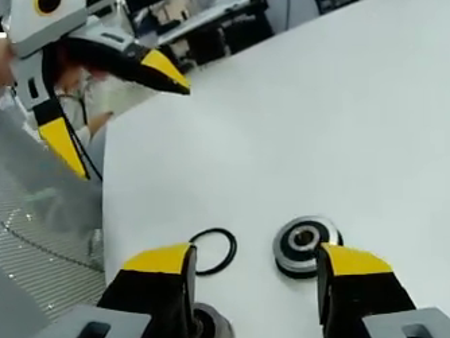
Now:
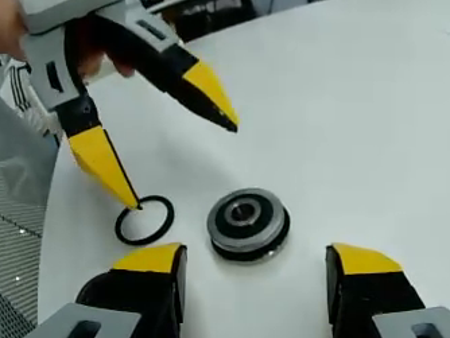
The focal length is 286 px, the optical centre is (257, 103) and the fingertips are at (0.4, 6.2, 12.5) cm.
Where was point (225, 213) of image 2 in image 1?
[289, 239]
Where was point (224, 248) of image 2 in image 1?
[292, 270]
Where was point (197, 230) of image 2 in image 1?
[262, 255]
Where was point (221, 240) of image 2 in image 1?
[287, 263]
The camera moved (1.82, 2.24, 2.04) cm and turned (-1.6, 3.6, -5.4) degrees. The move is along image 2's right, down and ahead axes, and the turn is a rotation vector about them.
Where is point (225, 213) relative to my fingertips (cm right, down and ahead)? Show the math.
Match in image 1: (289, 239)
Lens distortion: too large to triangulate
Depth by eye ≈ 14.4 cm
Right of the camera ≈ -1.7 cm
Down from the camera ≈ 5.9 cm
From the fingertips = (right, down, depth) - fingertips = (-1.7, 5.9, 14.4) - (0.4, 6.2, 12.5) = (-2.1, -0.3, 1.9) cm
If I closed now, would that point be between the fingertips? no
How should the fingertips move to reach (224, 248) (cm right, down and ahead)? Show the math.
Match in image 1: (292, 270)
Lens distortion: too large to triangulate
Depth by eye ≈ 13.2 cm
Right of the camera ≈ -1.7 cm
Down from the camera ≈ 7.4 cm
From the fingertips = (right, down, depth) - fingertips = (-1.7, 7.4, 13.2) - (0.4, 6.2, 12.5) = (-2.1, 1.2, 0.7) cm
If I closed now, would that point be between the fingertips? maybe
